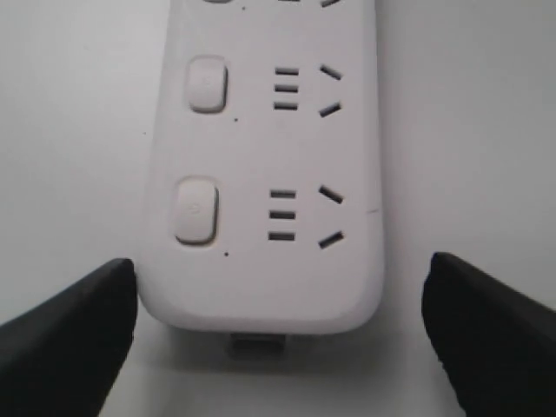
The strip at 268,174 has a depth from the camera of 12.9 cm.
From the viewpoint of this photo, pixel 188,116 is 13.3 cm away.
For pixel 360,333 versus pixel 510,129, the deeper object is pixel 510,129.
Pixel 197,207 sits 12.5 cm from the camera.
